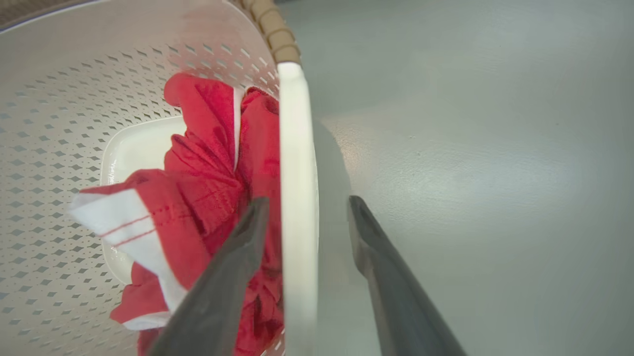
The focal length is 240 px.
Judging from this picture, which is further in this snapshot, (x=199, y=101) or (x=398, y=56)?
(x=398, y=56)

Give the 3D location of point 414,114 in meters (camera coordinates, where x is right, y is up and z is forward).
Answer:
(0.089, 0.074, 0.221)

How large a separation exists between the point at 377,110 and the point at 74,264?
32.8cm

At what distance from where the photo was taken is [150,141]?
268mm

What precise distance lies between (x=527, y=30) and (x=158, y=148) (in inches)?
14.82

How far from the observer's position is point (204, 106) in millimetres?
164

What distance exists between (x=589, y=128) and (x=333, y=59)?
22.9 centimetres

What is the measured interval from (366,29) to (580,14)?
7.37 inches

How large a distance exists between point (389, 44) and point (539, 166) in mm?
169

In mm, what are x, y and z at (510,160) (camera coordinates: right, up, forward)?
(162, 29, 200)

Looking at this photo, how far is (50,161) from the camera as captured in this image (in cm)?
22.6

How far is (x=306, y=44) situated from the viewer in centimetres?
24.6

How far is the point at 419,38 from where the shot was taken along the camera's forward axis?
0.224 meters

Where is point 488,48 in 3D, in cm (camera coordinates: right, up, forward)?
(15.3, 13.1, 21.1)

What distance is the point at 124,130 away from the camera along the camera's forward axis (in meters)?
0.264

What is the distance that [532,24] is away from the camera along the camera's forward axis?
0.669 feet

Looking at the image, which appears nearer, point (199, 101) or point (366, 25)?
point (199, 101)

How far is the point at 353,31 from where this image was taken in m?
0.237

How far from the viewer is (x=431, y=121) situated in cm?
21.9

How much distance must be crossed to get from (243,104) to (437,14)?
20.1 cm
